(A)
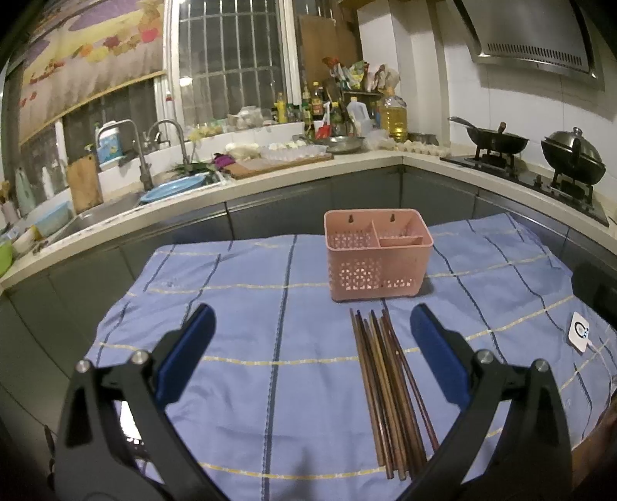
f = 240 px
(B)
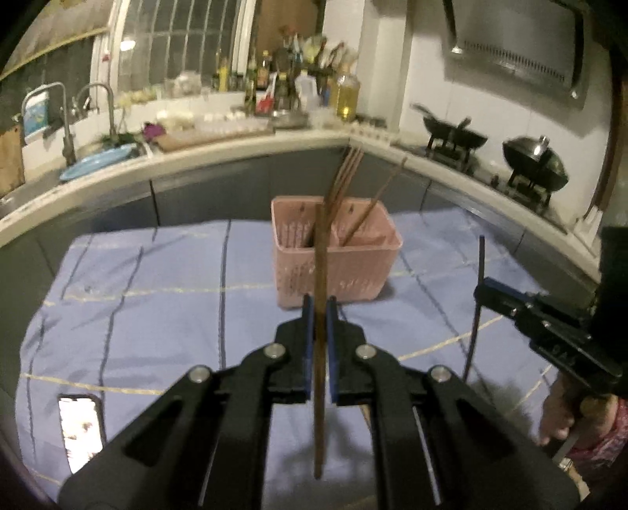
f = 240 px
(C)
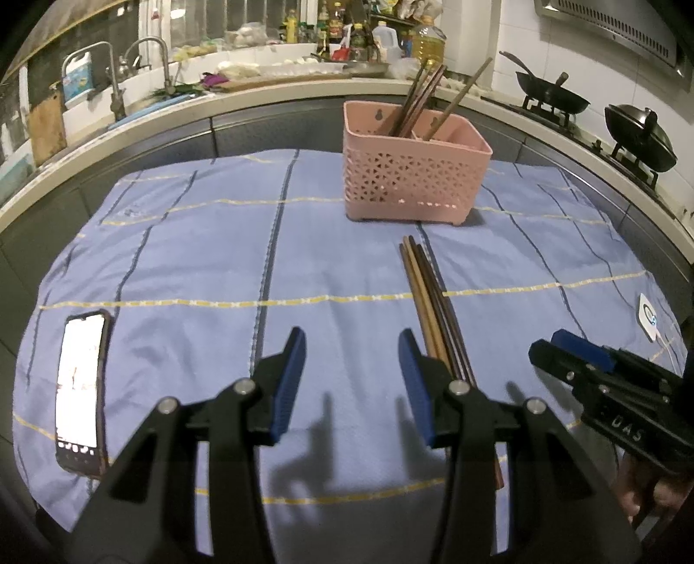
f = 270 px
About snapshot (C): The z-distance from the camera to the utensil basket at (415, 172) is 26.0 centimetres.
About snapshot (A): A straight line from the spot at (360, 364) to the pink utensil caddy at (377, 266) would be 14.3 centimetres long.
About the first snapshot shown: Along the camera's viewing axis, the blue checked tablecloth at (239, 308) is 37.1 centimetres out.
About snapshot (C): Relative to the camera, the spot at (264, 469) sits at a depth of 13.3 centimetres.
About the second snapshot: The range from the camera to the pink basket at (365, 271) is 31.1 centimetres.
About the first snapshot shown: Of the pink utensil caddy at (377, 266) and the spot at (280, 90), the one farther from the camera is the spot at (280, 90).
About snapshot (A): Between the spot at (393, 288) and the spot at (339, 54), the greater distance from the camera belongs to the spot at (339, 54).
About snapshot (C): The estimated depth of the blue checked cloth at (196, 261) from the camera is 23.8 centimetres.
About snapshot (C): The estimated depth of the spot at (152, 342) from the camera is 17.5 centimetres.
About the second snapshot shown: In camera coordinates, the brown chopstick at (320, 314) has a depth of 10.9 centimetres.
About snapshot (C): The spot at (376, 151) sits 24.0 centimetres from the camera.
